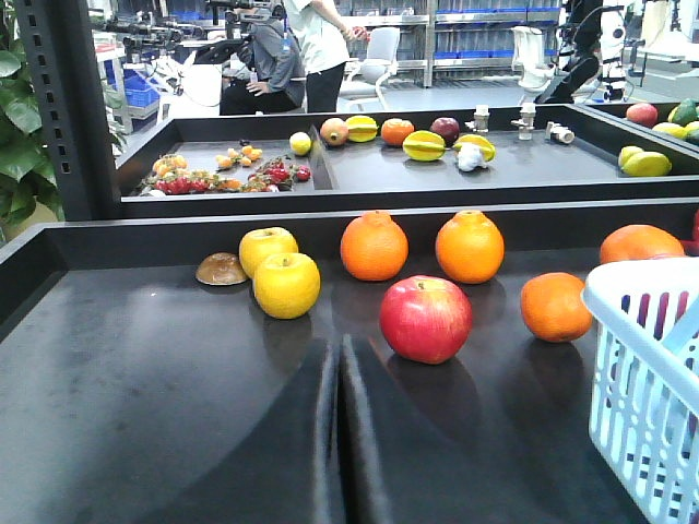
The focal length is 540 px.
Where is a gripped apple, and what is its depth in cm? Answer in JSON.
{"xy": [426, 319], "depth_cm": 54.7}
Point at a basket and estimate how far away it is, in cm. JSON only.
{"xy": [641, 300], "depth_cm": 45.1}
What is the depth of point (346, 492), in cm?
9.6
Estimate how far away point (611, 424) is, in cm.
41.9
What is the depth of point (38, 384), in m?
0.56
